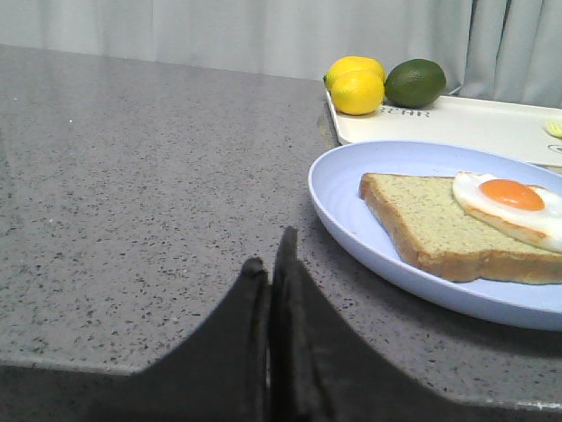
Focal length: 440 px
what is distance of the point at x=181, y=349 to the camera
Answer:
I'd estimate 7.5 cm.
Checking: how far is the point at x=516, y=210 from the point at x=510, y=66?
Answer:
Best guess: 56.5 cm.
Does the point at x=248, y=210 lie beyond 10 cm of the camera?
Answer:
yes
